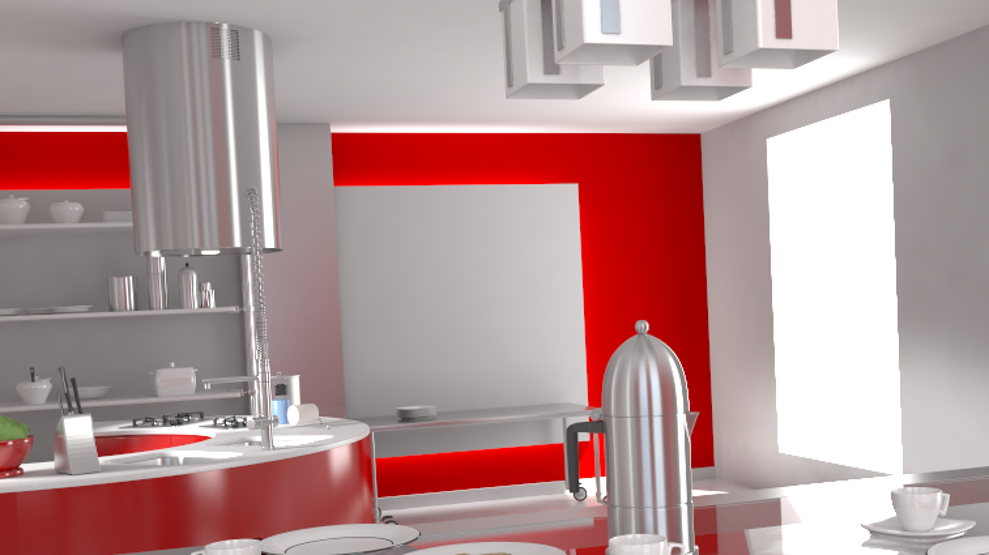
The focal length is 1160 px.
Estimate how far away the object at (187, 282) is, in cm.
686.4
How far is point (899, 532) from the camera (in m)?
1.453
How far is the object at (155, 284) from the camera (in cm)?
685.7
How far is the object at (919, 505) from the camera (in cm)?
145.9
